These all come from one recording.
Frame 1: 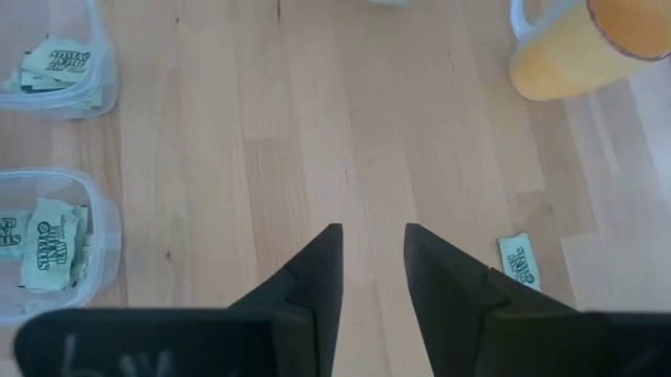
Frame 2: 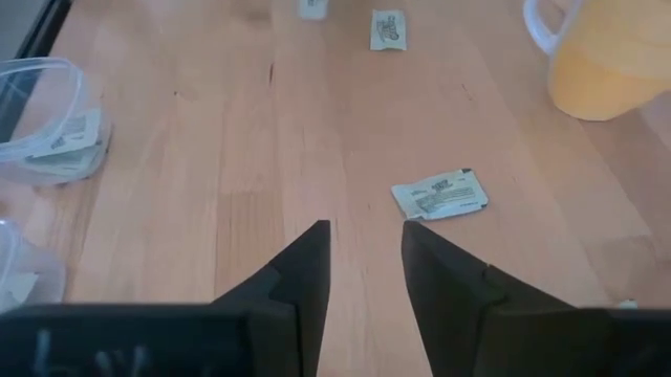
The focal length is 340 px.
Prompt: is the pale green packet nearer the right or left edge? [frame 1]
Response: left

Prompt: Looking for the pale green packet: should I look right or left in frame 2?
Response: right

